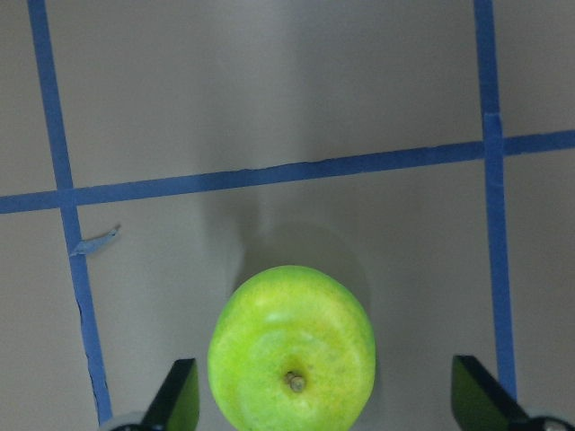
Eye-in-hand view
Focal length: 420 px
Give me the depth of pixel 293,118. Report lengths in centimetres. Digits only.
20

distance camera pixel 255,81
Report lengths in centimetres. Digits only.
20

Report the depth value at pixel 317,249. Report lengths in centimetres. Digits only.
21

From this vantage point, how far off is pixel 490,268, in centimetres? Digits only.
21

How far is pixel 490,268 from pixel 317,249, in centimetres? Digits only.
9

